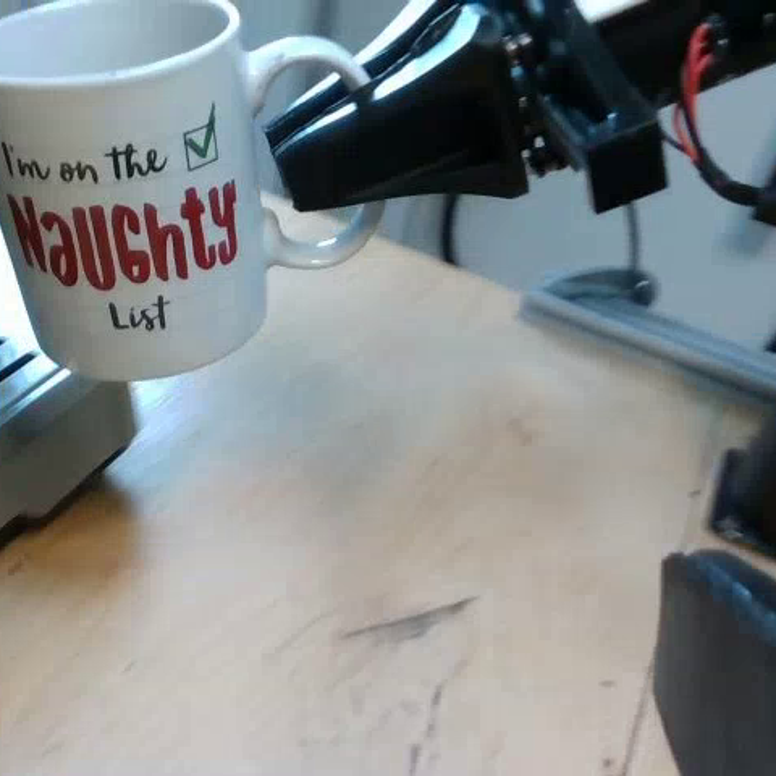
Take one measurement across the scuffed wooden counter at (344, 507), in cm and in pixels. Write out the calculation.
True span ≈ 31.2 cm
Endpoints: (73, 507), (704, 507)
Span in pixels = 704 - 73 = 631 px
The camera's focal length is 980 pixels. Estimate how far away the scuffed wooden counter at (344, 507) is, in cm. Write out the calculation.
Distance = focal length · true span / span in pixels = 980 · 31.2 / 631 = 48.5 cm
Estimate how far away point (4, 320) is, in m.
0.417
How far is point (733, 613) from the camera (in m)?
0.099
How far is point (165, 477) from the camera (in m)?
0.445
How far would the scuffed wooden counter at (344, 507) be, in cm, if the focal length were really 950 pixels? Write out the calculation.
Distance = focal length · true span / span in pixels = 950 · 31.2 / 631 = 47.0 cm
